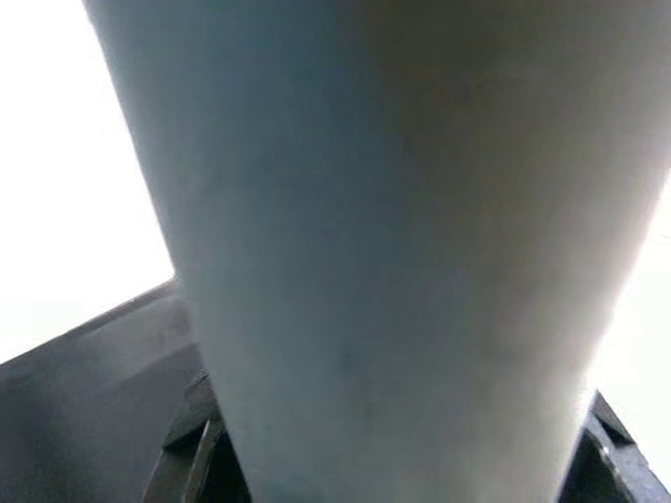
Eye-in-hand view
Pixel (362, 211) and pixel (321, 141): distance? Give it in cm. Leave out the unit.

0.8

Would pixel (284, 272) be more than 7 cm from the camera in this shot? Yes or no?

No.

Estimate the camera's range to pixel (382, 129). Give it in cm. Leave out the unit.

3.8

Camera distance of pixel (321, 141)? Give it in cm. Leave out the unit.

3.8

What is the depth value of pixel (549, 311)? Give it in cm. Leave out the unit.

4.9

